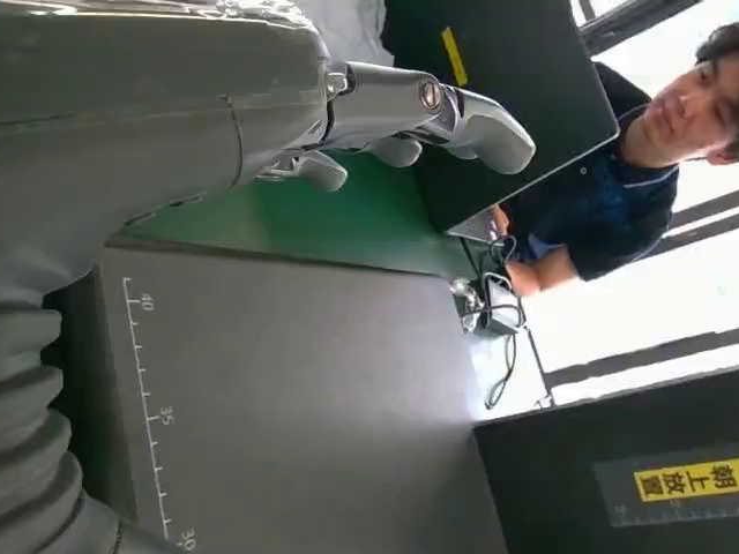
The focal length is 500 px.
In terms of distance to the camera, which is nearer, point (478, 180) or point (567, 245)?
point (478, 180)

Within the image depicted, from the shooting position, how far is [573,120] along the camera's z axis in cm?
44.5

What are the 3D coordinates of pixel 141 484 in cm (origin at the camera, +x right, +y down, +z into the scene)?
(-8.3, 7.6, 18.7)

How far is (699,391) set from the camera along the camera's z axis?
1.053ft

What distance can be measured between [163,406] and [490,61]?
1.473ft

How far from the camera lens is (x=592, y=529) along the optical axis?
0.347 meters

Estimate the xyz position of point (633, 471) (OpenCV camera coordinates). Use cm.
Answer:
(18.9, 14.0, 33.7)

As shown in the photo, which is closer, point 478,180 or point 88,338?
point 88,338

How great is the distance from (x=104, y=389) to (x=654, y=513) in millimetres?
349

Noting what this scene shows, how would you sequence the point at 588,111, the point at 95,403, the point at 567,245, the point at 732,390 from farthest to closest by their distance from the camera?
the point at 567,245, the point at 588,111, the point at 732,390, the point at 95,403

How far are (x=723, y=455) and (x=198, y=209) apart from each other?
0.370 meters

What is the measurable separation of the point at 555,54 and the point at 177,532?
18.30 inches

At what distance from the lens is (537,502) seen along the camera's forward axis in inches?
14.70

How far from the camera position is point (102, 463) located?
18.6 centimetres

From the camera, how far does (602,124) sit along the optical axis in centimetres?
42.6

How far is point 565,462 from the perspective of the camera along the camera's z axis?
36.5cm

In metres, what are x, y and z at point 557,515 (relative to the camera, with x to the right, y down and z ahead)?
(0.143, 0.182, 0.363)

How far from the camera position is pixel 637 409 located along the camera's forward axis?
0.341 m

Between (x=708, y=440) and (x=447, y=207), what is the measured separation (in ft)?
1.131

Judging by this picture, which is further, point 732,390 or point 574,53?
point 574,53

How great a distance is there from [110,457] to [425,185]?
46.2 cm

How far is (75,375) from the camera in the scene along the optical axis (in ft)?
0.634

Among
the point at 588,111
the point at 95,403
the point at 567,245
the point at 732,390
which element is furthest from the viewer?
the point at 567,245
